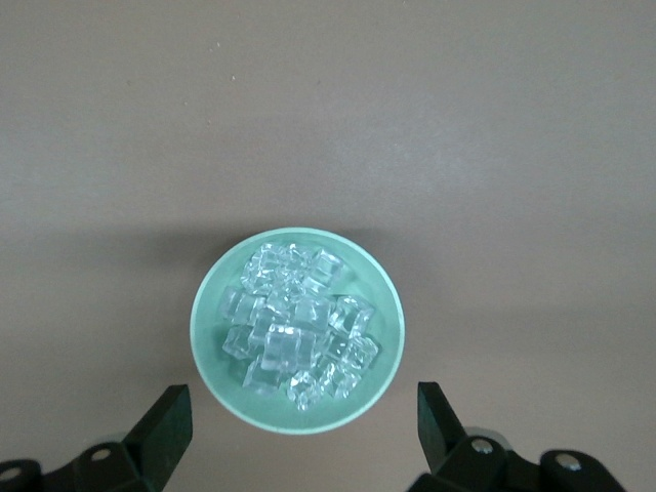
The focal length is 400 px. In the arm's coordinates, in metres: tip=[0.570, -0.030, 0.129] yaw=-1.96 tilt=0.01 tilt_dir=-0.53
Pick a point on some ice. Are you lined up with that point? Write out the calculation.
Ice: pixel (295, 333)
Where the gripper would land: (313, 316)
Error right in the image ~ -0.012 m
Error up in the image ~ -0.013 m
Image right, in the arm's axes = (cos(yaw), sin(yaw)) = (cos(-1.96), sin(-1.96)) = (-0.379, -0.925)
Image up, in the arm's axes = (-sin(yaw), cos(yaw)) = (0.925, -0.379)
Move = error right * image right + error up * image up = -0.012 * (-0.379, -0.925) + (-0.013) * (0.925, -0.379) = (-0.007, 0.016) m
Target = tip + move = (0.570, -0.030) + (-0.007, 0.016) = (0.563, -0.014) m
Length of the move = sqrt((-0.007)**2 + 0.016**2) = 0.017 m
Lined up (within 0.02 m)? 0.017 < 0.02, so yes
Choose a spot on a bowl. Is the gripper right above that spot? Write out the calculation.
Bowl: pixel (207, 309)
Where the gripper would land: (313, 316)
Error right in the image ~ -0.068 m
Error up in the image ~ 0.011 m
Image right, in the arm's axes = (cos(yaw), sin(yaw)) = (cos(-1.96), sin(-1.96)) = (-0.379, -0.925)
Image up, in the arm's axes = (-sin(yaw), cos(yaw)) = (0.925, -0.379)
Move = error right * image right + error up * image up = -0.068 * (-0.379, -0.925) + 0.011 * (0.925, -0.379) = (0.036, 0.059) m
Target = tip + move = (0.570, -0.030) + (0.036, 0.059) = (0.606, 0.029) m
Length of the move = sqrt(0.036**2 + 0.059**2) = 0.069 m
Lined up (within 0.02 m)? 0.069 >= 0.02, so no
